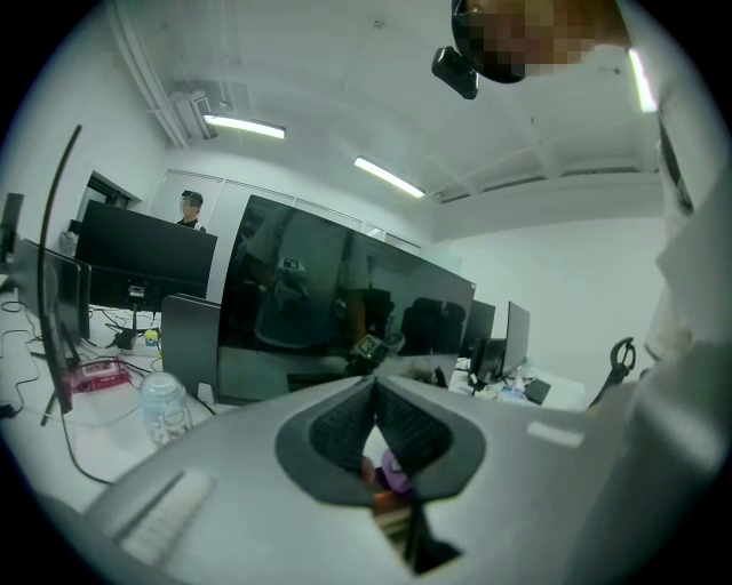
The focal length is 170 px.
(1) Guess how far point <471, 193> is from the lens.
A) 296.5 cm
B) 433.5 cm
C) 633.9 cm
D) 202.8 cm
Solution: A
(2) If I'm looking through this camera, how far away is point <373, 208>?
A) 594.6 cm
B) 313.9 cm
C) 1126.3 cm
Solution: B
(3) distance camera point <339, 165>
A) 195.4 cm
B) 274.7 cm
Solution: B
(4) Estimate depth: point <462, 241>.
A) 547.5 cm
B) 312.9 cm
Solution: B
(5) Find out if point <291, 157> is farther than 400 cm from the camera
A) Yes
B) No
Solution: B
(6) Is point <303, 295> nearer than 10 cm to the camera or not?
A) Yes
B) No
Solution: B
